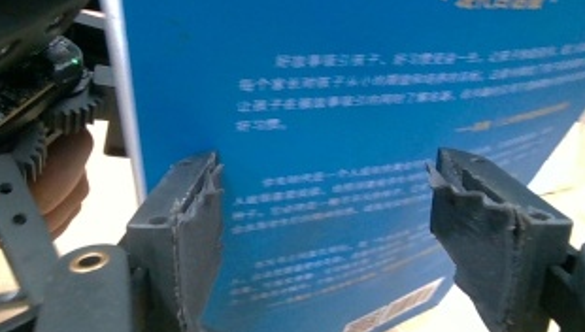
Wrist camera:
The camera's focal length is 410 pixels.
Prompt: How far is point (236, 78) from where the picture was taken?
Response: 0.099 meters

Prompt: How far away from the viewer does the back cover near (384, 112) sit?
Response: 0.126 meters

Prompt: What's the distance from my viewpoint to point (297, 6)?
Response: 0.095 meters

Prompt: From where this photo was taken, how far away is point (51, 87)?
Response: 0.132 meters

